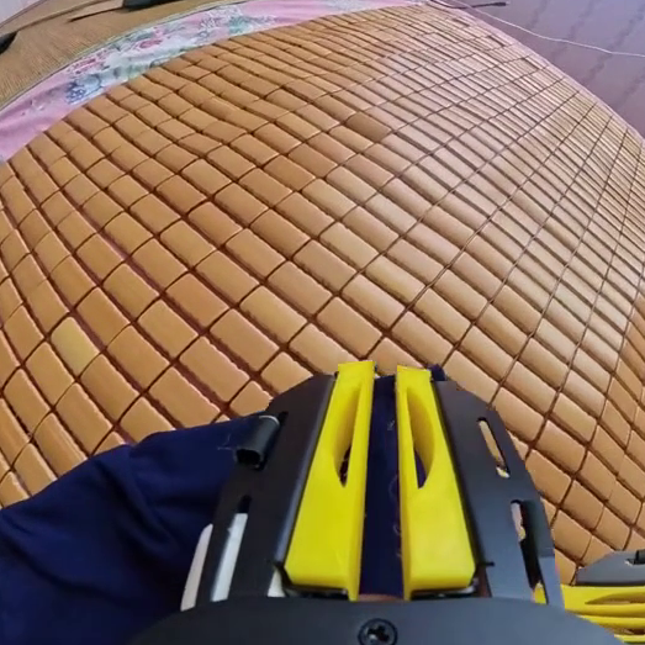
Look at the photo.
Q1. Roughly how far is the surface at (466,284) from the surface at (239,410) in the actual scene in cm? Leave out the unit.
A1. 21.0

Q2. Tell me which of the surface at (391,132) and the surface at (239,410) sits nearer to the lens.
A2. surface at (239,410)

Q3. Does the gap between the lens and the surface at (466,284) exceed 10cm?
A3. Yes.

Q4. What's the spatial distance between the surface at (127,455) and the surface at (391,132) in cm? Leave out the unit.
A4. 39.5

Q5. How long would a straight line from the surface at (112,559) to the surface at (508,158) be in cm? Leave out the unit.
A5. 54.7

